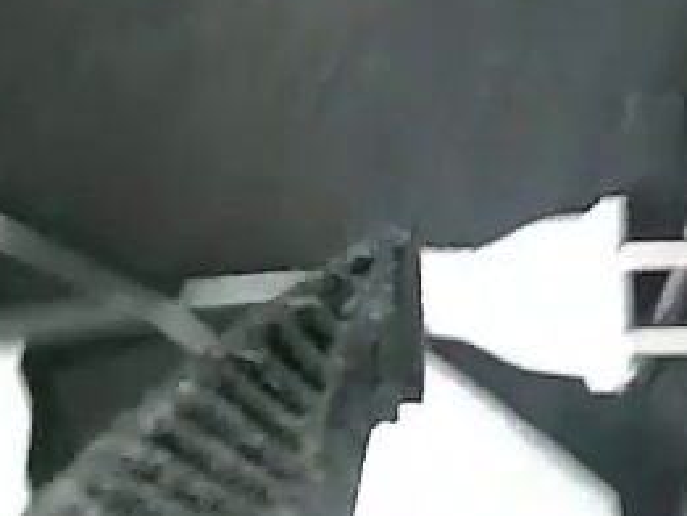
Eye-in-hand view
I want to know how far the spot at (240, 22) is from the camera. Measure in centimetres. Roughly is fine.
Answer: 18 cm
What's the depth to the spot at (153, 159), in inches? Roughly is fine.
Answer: 7 in
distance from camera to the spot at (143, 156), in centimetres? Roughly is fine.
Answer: 19 cm
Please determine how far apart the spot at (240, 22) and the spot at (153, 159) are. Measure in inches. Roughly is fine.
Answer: 1 in
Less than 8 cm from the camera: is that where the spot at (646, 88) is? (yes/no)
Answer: no
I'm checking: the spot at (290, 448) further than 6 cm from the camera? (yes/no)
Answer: yes
